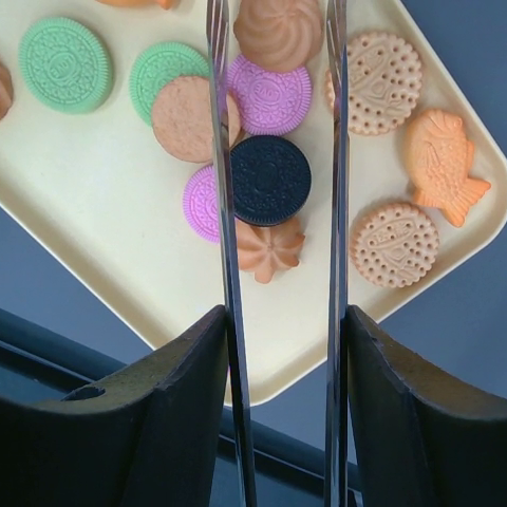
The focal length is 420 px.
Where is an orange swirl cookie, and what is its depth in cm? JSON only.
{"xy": [279, 32], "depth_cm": 18.9}
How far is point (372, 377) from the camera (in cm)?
9.3
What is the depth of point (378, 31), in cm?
20.0
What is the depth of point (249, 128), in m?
0.209
